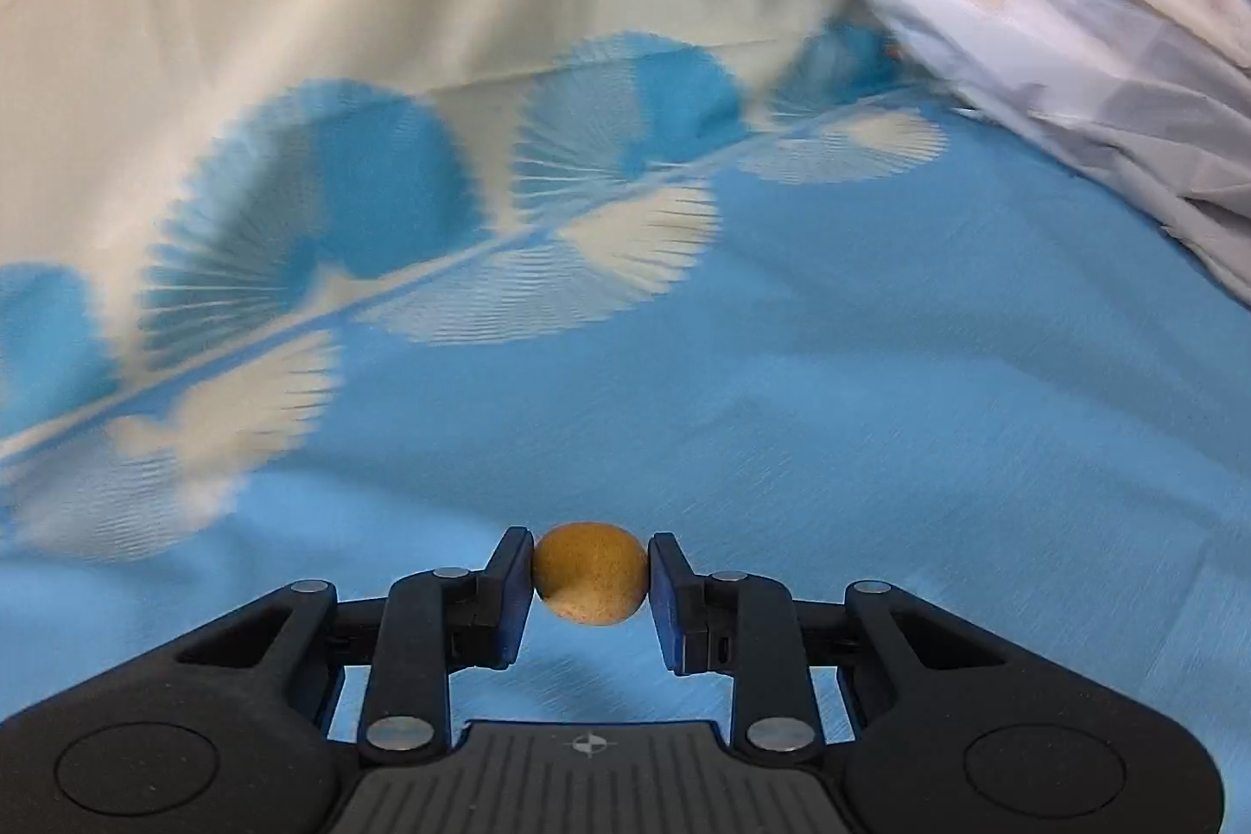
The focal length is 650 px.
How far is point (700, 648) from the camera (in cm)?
9.4
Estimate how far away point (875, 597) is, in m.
0.088
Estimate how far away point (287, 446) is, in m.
0.324
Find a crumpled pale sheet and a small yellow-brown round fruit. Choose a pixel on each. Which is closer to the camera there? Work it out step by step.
Crumpled pale sheet: pixel (1075, 32), depth ≈ 36.5 cm
Small yellow-brown round fruit: pixel (591, 574), depth ≈ 12.2 cm
Compare the depths: 12.2 < 36.5
Closer to the camera: small yellow-brown round fruit
